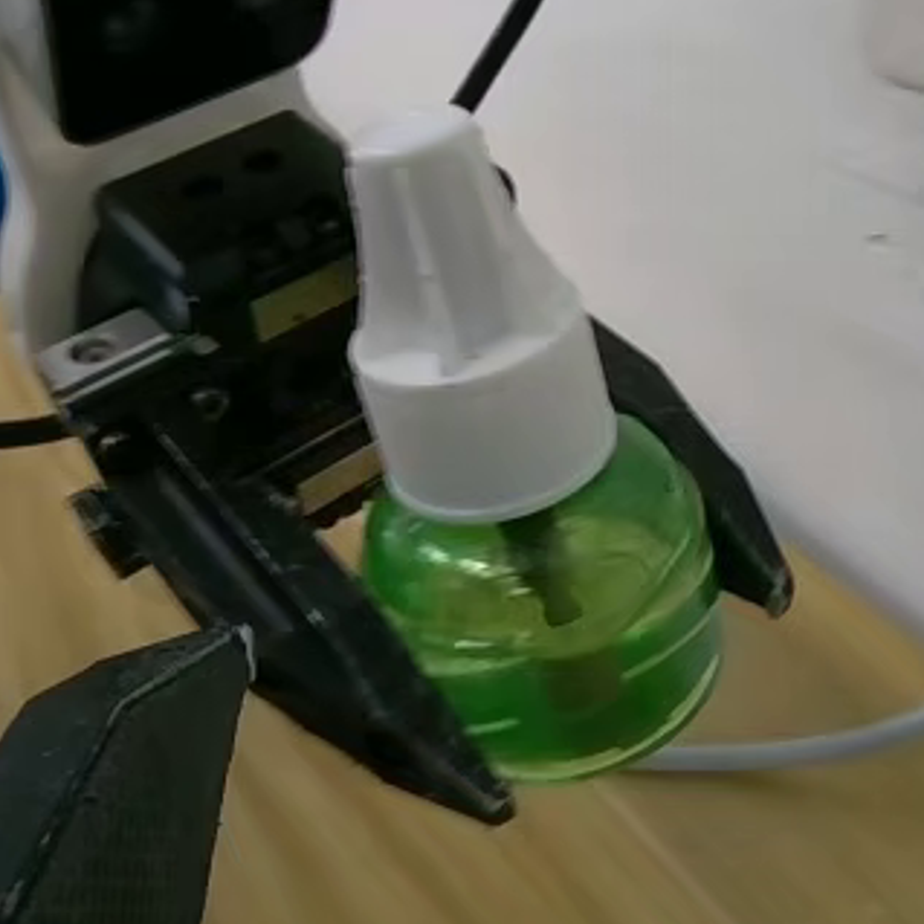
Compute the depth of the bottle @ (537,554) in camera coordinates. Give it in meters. 0.13
